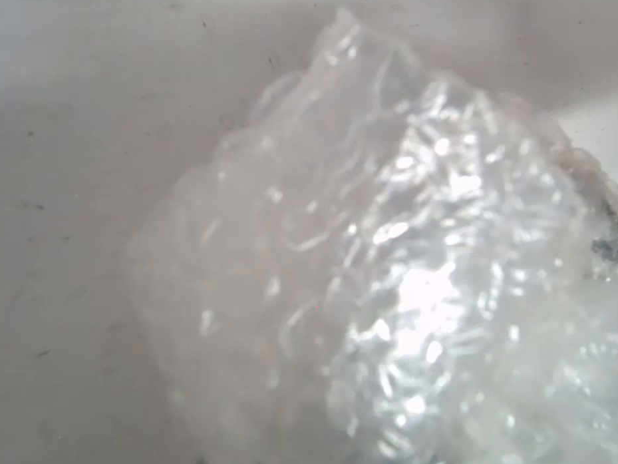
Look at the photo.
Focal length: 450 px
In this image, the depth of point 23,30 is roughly 0.10 meters.
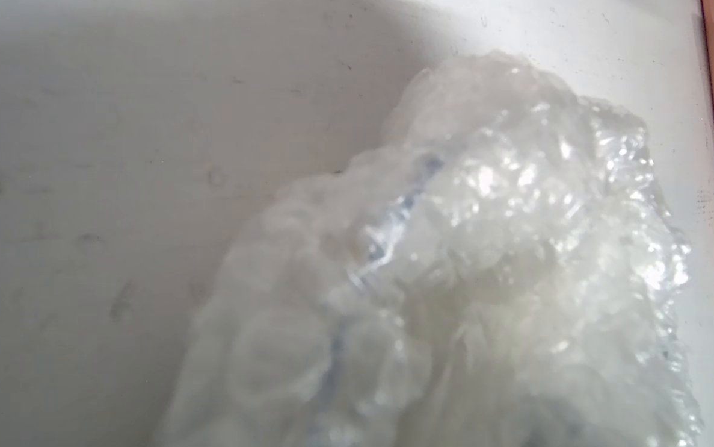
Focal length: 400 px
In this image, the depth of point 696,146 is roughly 0.30 meters.
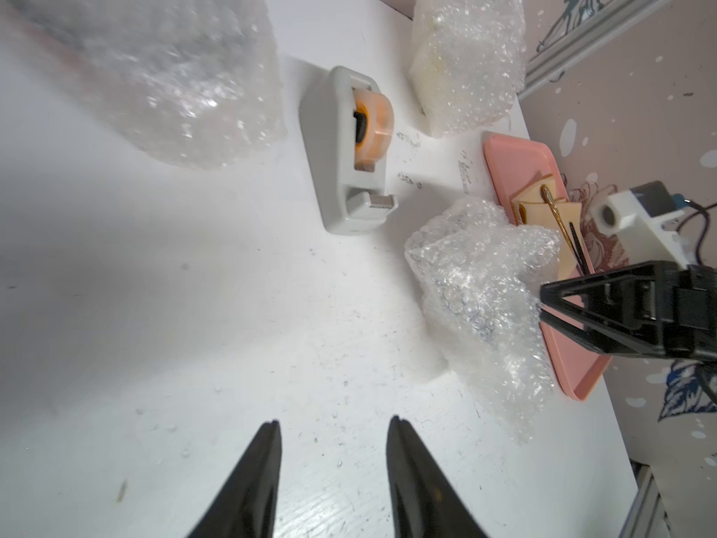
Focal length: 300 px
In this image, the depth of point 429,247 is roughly 0.24 meters.
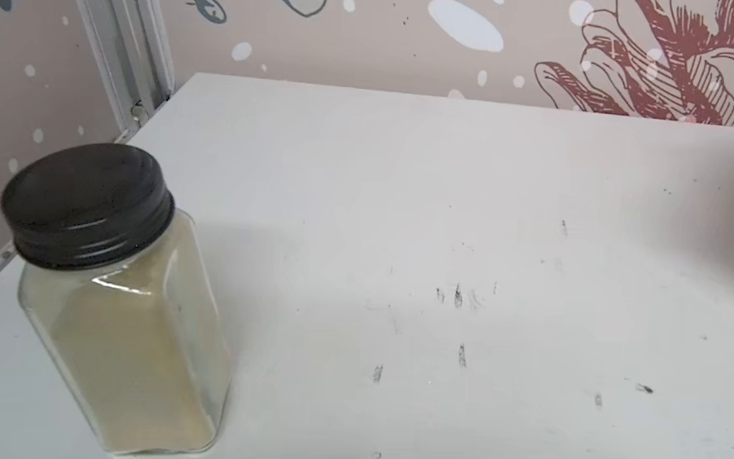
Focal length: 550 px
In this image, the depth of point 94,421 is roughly 0.21 meters.
